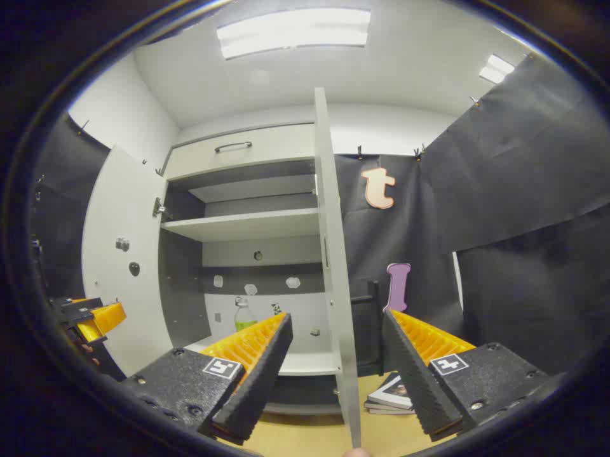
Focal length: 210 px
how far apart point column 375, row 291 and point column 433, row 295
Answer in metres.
Around 0.880 m.
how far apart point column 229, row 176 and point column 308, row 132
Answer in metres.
Around 0.286 m.
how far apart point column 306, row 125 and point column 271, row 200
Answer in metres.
Around 0.333 m.
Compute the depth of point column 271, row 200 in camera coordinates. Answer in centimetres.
Around 74.3 cm.
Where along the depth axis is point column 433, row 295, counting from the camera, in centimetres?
Around 80.2 cm.
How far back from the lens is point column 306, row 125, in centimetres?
Around 57.6 cm.
